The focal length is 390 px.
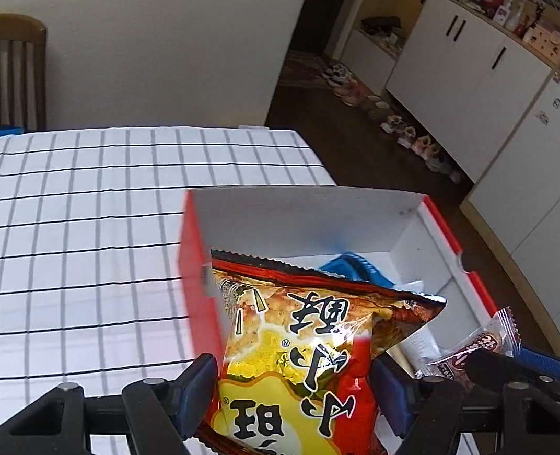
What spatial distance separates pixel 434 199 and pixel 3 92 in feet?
6.482

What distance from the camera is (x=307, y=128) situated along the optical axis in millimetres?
2125

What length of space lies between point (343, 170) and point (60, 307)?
1.730 m

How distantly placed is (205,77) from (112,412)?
4.090 ft

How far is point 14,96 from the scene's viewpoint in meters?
0.891

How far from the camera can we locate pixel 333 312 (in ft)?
0.419

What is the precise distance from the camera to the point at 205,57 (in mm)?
1136

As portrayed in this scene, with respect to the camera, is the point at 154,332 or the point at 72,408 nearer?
the point at 72,408

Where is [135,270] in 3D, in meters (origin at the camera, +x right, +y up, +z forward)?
(-0.148, -0.042, 0.381)

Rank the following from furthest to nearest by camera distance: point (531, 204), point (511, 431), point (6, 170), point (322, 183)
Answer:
point (531, 204)
point (322, 183)
point (6, 170)
point (511, 431)

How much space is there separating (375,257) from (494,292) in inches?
56.42

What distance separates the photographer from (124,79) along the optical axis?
1.081 m

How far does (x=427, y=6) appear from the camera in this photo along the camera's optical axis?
6.477ft

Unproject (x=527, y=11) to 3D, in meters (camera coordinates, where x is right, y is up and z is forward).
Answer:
(1.377, 1.284, 1.652)

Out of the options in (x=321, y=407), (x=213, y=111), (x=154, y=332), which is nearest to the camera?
(x=321, y=407)

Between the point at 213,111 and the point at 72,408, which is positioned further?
the point at 213,111

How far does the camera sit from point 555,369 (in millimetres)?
139

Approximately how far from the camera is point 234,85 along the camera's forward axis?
125.7 cm

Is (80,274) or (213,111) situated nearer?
(80,274)

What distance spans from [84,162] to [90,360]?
0.903 ft

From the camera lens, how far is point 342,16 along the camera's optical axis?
104.53 inches

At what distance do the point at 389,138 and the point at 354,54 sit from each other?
32.69 inches

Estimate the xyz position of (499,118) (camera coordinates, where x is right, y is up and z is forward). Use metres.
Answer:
(1.079, 0.572, 1.683)
